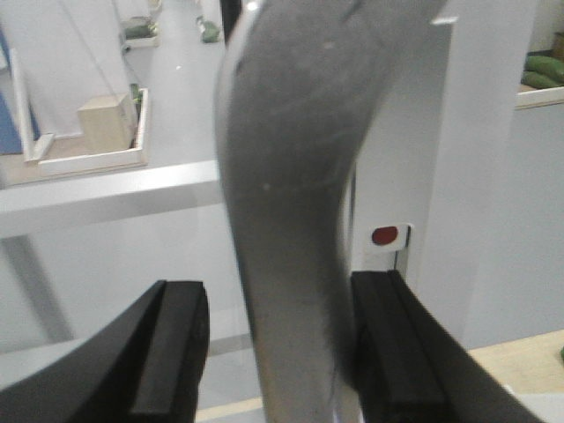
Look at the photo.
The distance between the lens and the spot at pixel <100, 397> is 69 mm.
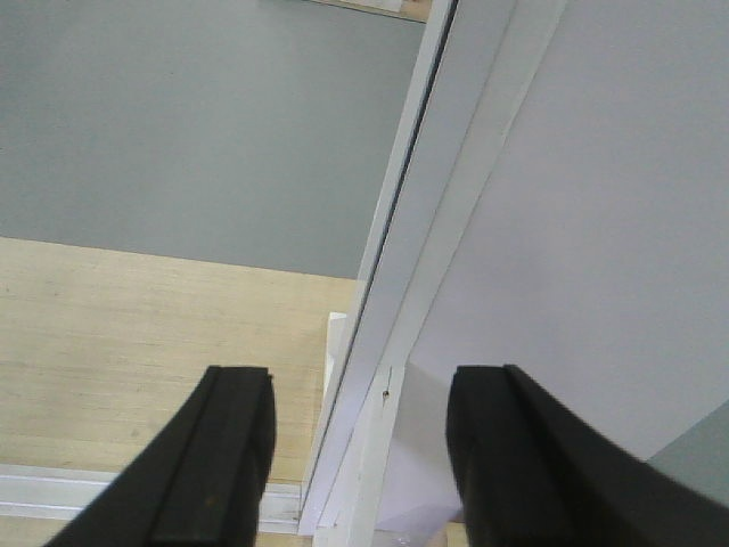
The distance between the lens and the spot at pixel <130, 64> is 2056 mm.
